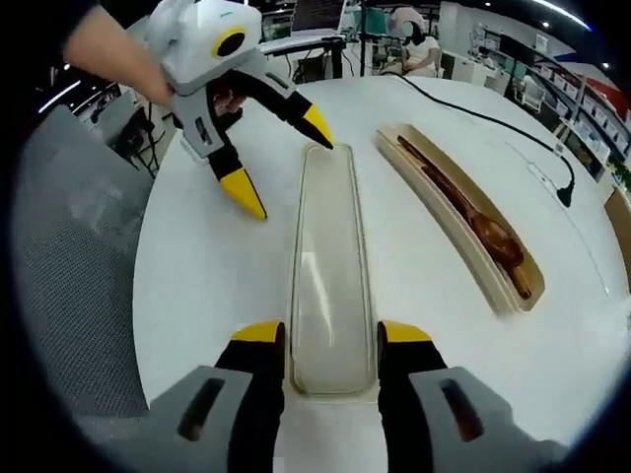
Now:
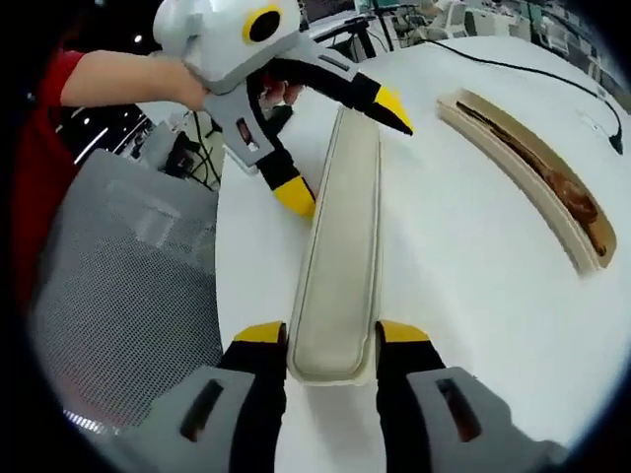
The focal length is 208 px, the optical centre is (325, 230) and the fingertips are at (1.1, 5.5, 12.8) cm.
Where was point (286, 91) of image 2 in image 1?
[233, 98]
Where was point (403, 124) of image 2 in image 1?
[325, 139]
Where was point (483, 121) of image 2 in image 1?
[419, 158]
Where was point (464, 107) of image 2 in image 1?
[405, 142]
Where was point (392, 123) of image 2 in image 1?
[316, 137]
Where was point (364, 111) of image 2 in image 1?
[294, 125]
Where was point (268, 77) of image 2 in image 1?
[223, 85]
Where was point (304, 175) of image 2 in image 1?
[246, 169]
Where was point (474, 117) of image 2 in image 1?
[411, 153]
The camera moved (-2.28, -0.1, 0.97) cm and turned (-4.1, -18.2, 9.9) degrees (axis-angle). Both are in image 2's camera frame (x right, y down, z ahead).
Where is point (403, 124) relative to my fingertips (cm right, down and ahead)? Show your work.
Match in image 1: (325, 139)
Lens distortion: too large to triangulate
Estimated depth ≈ 14.8 cm
Right of the camera ≈ 6.5 cm
Down from the camera ≈ -8.8 cm
From the fingertips = (right, down, depth) - fingertips = (6.5, -8.8, 14.8) - (1.1, 5.5, 12.8) = (5.4, -14.3, 2.0) cm
Between the fingers? no
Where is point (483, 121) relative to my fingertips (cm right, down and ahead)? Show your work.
Match in image 1: (419, 158)
Lens distortion: too large to triangulate
Estimated depth ≈ 15.3 cm
Right of the camera ≈ 17.2 cm
Down from the camera ≈ -11.8 cm
From the fingertips = (right, down, depth) - fingertips = (17.2, -11.8, 15.3) - (1.1, 5.5, 12.8) = (16.1, -17.3, 2.5) cm
Between the fingers? no
